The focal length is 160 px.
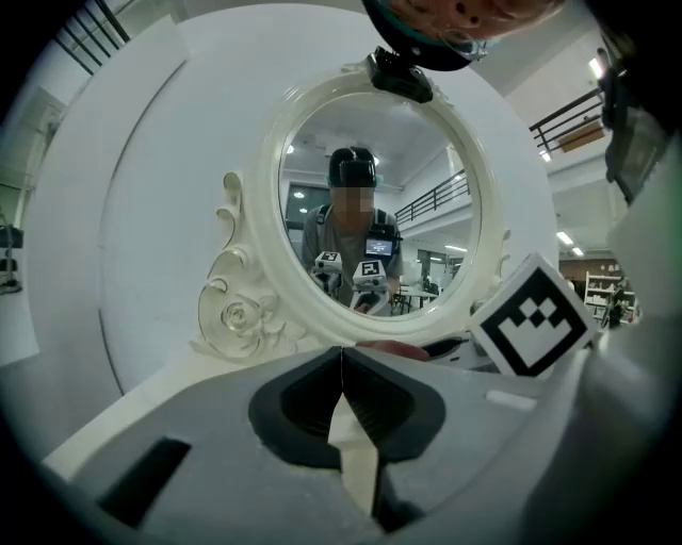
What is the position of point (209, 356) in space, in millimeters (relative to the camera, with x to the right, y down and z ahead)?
(-229, 149, 211)

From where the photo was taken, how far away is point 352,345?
237mm

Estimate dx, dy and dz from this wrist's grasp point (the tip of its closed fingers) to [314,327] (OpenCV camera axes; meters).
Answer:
(-0.049, 0.032, 0.120)

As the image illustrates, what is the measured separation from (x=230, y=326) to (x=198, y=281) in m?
0.10

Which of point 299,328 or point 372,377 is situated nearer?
point 372,377

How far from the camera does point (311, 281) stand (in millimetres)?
240

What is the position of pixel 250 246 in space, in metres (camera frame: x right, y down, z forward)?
(-0.134, -0.034, 0.215)

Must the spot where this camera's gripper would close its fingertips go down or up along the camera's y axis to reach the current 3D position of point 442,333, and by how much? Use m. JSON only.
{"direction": "down", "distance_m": 0.064}

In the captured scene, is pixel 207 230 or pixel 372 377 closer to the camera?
pixel 372 377

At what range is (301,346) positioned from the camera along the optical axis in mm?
239

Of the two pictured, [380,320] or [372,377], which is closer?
[372,377]

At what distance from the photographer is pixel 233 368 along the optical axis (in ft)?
0.69

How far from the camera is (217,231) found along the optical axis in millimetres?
214

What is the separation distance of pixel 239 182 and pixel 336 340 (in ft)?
0.94

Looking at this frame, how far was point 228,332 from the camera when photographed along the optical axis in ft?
0.70

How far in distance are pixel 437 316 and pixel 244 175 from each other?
40.3cm

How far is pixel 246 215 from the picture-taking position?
0.21 meters

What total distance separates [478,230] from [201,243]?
548 millimetres

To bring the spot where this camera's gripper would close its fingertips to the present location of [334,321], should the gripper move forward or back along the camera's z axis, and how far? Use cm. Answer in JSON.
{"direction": "forward", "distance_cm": 12.1}

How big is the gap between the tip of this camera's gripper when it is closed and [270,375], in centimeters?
6.2

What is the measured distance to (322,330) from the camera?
23.1 cm

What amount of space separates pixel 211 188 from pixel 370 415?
352 millimetres

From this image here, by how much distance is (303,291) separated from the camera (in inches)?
8.82

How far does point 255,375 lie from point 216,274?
0.22 metres

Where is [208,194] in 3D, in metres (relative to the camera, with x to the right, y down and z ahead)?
(-0.227, -0.128, 0.210)
